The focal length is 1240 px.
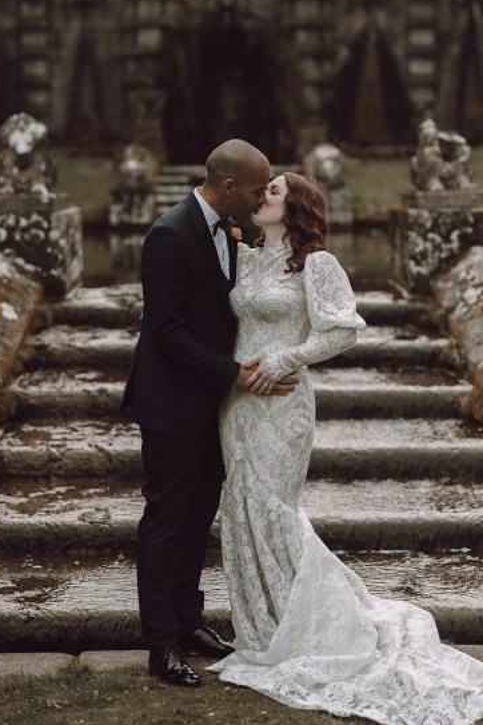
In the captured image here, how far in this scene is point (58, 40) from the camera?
22906 mm

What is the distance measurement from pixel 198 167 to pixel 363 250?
6579 mm

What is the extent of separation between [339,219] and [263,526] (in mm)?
11909

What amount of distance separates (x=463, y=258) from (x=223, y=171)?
174 inches

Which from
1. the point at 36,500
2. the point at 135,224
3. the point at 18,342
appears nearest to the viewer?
the point at 36,500

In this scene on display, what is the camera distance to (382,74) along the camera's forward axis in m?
23.0

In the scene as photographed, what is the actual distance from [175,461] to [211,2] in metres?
18.7

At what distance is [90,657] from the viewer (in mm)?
4817

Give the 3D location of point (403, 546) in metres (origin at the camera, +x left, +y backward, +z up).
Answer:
(-0.77, -5.90, -0.88)

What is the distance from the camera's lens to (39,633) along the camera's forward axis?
199 inches

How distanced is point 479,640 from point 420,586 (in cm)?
41

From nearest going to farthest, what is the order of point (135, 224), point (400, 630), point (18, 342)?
point (400, 630) → point (18, 342) → point (135, 224)

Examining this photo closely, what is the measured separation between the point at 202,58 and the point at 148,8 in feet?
4.99

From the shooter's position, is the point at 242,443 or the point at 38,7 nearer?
the point at 242,443

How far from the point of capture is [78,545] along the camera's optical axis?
584 cm

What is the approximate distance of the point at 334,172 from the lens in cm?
1712

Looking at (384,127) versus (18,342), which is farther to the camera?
(384,127)

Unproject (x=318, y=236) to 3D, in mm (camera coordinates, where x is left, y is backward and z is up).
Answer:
(-299, -4814, 488)

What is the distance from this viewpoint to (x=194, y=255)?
478 centimetres

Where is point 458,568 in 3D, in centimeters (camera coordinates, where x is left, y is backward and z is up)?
(-99, -567, -94)

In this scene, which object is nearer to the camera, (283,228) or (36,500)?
(283,228)

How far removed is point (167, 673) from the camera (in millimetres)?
4566

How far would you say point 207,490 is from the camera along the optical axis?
5003 mm
